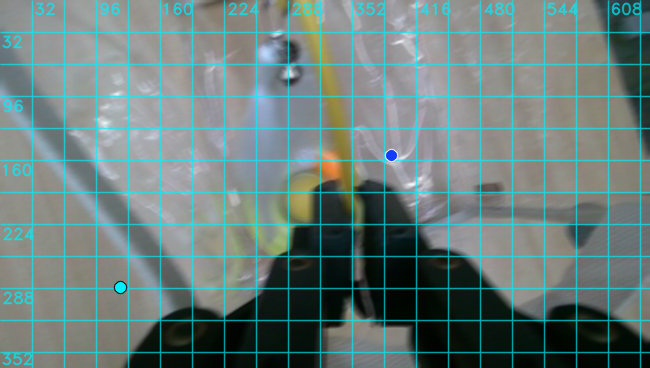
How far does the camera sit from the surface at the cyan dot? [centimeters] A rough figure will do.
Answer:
26 centimeters
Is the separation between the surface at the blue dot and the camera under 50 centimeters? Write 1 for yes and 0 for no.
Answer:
1
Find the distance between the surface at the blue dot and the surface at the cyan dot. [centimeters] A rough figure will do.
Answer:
24 centimeters
